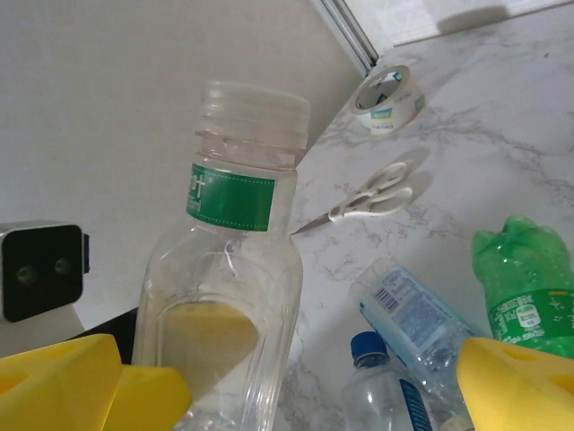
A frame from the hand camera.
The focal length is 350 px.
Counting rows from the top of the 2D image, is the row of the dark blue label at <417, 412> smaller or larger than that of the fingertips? Larger
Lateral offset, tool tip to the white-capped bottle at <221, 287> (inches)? 0.9 left
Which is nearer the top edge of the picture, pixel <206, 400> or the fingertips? The fingertips
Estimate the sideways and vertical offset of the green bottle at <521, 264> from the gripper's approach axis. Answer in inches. 6.2 right and 2.2 down
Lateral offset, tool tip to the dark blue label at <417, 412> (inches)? 3.7 right
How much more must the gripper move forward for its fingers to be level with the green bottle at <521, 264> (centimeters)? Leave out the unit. 13.4
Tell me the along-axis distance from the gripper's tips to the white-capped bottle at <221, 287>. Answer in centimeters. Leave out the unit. 3.2
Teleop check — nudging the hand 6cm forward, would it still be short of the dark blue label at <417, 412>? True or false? True
